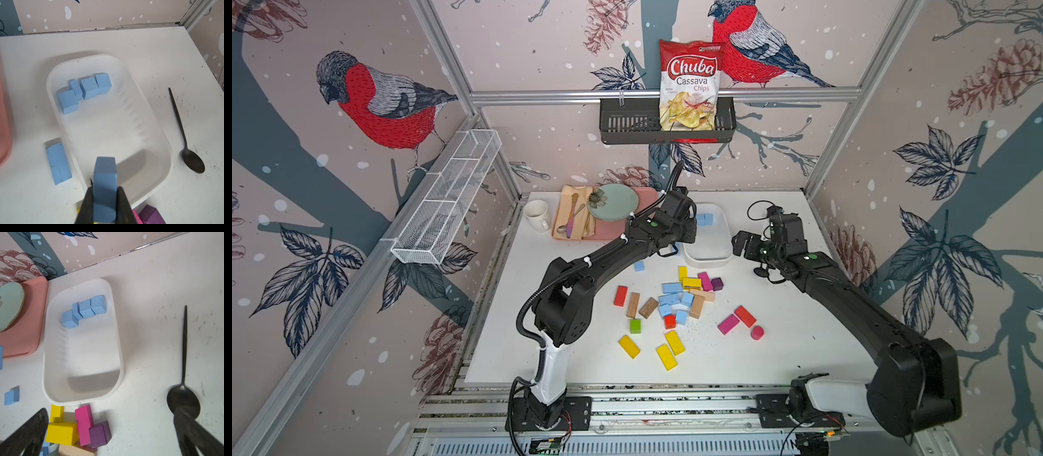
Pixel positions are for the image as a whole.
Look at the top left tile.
What's the blue bar at [58, 163]'s width in cm?
2.9 centimeters

Say how far the black spoon at [182, 132] is from the blue bar at [58, 163]. (in cm)
29.2 centimeters

Is it the black spoon at [182, 132] or the blue bar at [58, 163] that's closer to the camera?
the blue bar

